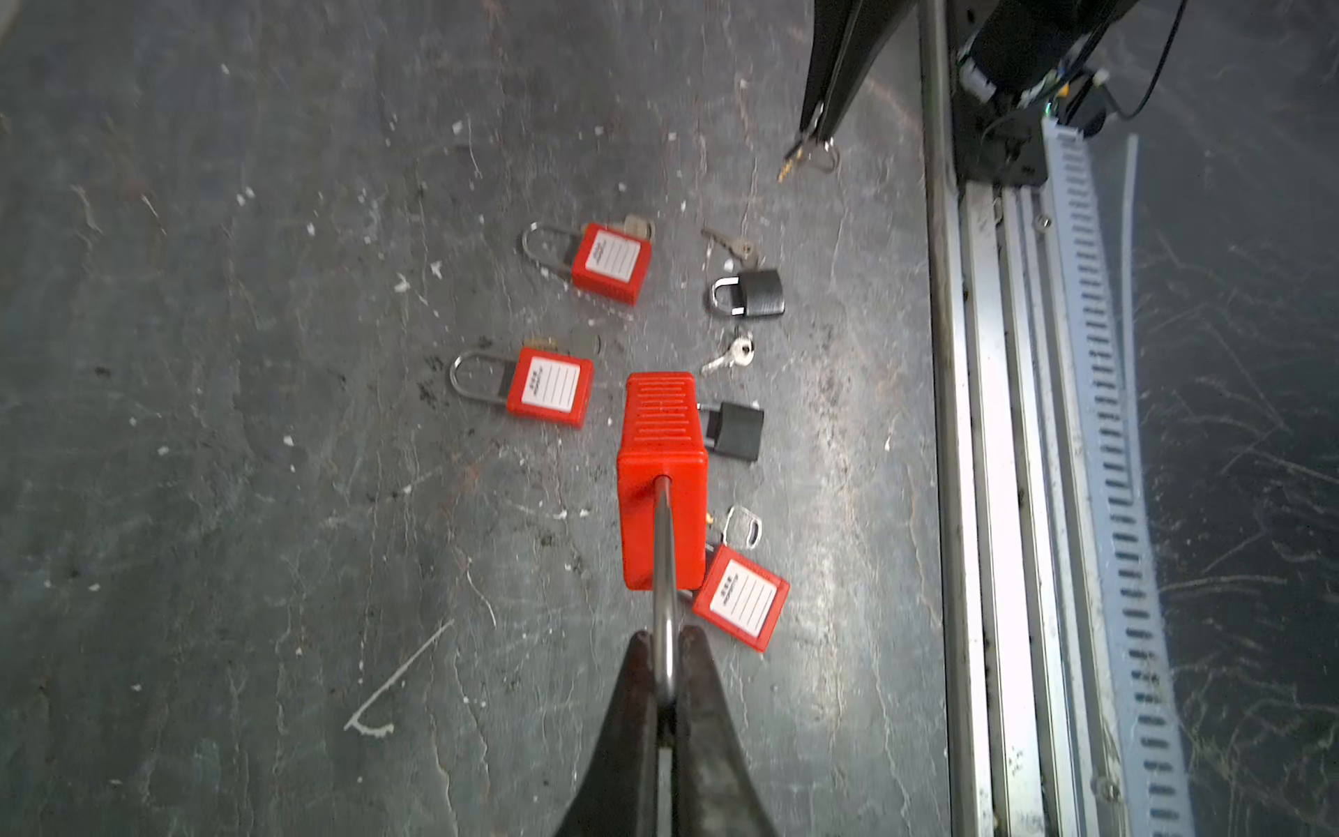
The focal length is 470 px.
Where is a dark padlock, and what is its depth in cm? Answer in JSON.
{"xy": [732, 434], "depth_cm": 29.4}
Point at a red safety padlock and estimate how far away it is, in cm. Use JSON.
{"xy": [551, 381], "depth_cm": 28.5}
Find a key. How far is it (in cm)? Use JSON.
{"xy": [741, 248], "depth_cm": 34.2}
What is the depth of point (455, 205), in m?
0.335
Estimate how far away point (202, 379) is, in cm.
29.0
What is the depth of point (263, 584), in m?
0.264
